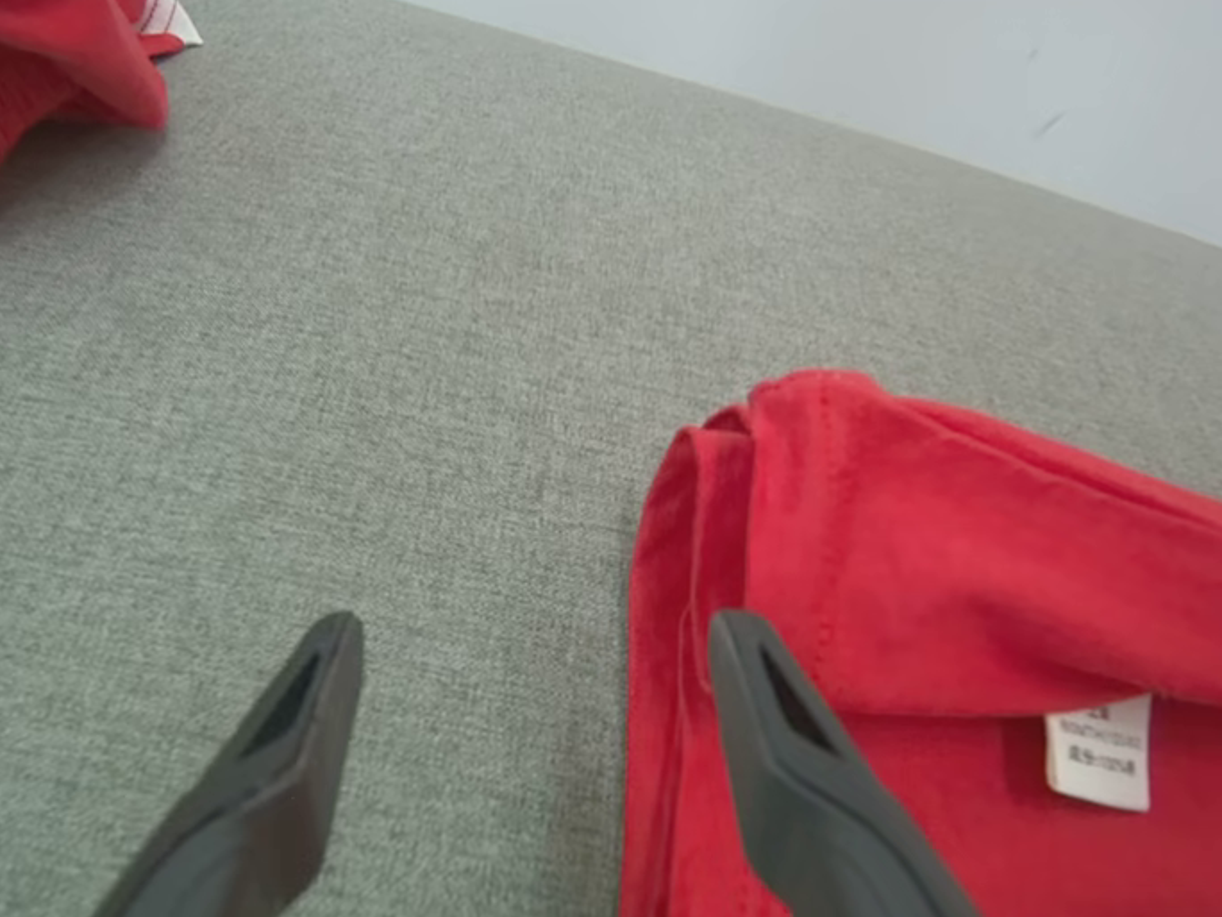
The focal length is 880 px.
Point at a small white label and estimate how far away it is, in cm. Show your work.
Location: (1097, 753)
Opposite edges: (1096, 802), (1097, 708)
Span in the image = √((1097 - 1096)² + (802 - 708)²) = 94 px
Real span ≈ 1.5 cm
Distance = focal length × real span / span in the image = 880 × 1.5 / 94 = 14.0 cm
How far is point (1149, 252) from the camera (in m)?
0.32
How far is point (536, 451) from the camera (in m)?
0.17
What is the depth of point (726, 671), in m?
0.09
